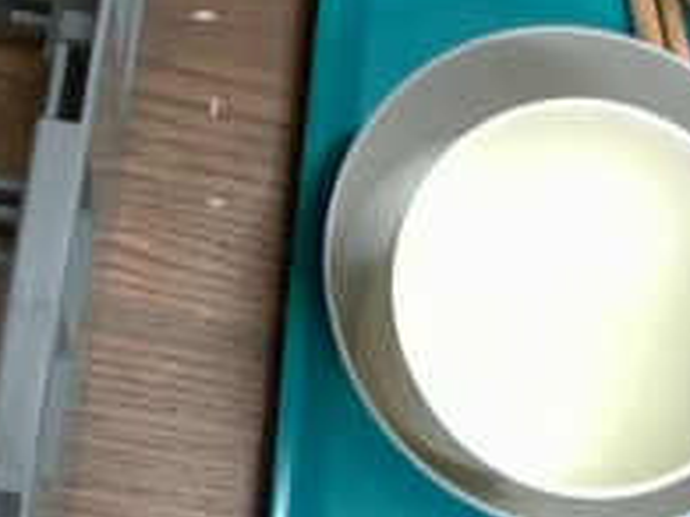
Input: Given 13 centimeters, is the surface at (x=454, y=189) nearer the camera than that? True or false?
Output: false
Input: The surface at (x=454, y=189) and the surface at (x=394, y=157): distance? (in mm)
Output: 46 millimeters or so.
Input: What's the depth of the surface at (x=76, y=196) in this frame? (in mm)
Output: Looks like 198 millimeters.
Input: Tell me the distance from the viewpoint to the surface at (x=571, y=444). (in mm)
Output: It's roughly 224 millimeters from the lens.
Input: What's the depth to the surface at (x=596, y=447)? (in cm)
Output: I'd say 22.5 centimeters.
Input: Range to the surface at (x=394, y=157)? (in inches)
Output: Roughly 10.7 inches from the viewpoint.
